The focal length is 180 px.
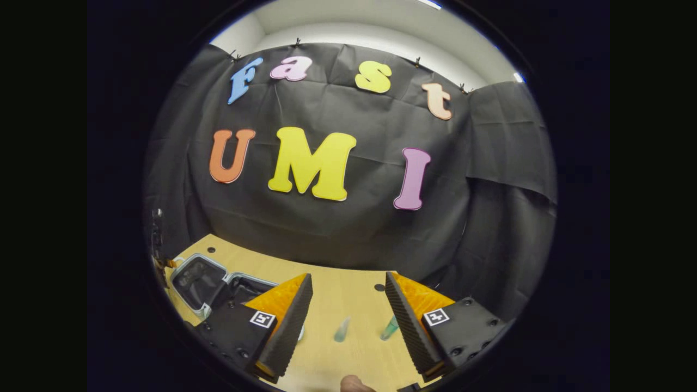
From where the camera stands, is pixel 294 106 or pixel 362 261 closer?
pixel 294 106

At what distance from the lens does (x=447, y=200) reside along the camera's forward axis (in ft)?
2.72

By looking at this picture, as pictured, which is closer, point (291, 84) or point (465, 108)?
point (291, 84)

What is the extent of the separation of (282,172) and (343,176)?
27.0 centimetres

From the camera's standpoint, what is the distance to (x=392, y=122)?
0.73 meters

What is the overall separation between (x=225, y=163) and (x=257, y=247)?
520 mm

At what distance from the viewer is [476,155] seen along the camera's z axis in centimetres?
78.2

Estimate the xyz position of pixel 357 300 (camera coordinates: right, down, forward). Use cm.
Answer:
(2.3, 45.6, 55.6)

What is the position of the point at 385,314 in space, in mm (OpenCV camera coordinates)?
(127, 487, 481)

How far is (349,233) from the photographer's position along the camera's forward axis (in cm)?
76.7

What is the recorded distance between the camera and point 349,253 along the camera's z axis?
2.587ft

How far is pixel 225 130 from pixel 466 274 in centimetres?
164.2

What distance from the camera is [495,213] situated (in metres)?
0.68

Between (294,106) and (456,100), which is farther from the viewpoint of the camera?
(456,100)

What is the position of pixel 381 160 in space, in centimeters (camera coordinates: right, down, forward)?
(13.7, -19.7, 73.7)

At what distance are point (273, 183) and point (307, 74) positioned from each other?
26.59 inches

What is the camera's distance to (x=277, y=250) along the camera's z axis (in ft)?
2.44

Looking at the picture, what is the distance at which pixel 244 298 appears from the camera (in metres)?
0.39

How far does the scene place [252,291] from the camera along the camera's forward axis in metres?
0.44

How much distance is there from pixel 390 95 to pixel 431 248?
971mm

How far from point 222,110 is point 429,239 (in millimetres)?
1425
